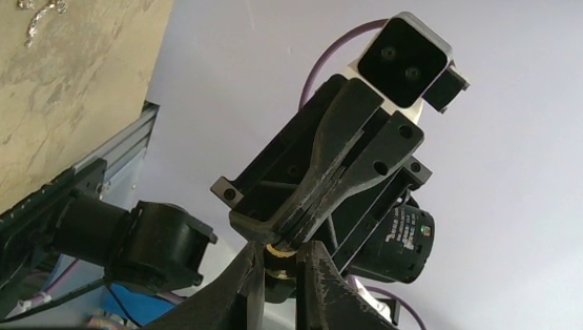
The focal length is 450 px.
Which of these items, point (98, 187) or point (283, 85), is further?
point (283, 85)

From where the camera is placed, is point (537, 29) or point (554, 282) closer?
point (537, 29)

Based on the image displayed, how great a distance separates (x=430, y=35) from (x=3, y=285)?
15.40 inches

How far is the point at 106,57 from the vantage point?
0.461 m

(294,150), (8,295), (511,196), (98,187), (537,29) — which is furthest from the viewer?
(511,196)

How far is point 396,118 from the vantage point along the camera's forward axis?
0.236 metres

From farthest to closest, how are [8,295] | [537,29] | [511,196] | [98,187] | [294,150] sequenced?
1. [511,196]
2. [537,29]
3. [98,187]
4. [8,295]
5. [294,150]

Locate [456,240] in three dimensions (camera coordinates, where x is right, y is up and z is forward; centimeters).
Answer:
(28.4, -12.9, 76.1)

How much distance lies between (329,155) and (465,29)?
1.801 feet

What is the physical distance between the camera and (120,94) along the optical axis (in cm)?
54.9

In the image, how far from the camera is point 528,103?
675mm

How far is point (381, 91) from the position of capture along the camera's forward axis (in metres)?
0.270

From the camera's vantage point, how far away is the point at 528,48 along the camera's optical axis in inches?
25.58

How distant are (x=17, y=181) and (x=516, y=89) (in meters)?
0.650

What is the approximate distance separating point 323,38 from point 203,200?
0.332 m

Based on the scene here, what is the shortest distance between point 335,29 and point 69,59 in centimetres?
38.9

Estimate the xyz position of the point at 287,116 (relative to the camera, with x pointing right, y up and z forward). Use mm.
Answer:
(-6, 76, 712)

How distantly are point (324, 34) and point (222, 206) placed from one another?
328mm

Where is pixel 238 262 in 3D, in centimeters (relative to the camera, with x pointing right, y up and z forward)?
(-1.4, -2.6, 11.9)

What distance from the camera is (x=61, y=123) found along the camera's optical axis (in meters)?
0.417

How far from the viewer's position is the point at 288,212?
0.499 feet

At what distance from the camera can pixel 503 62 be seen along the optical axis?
0.659 metres

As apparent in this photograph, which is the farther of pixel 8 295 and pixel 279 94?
pixel 279 94
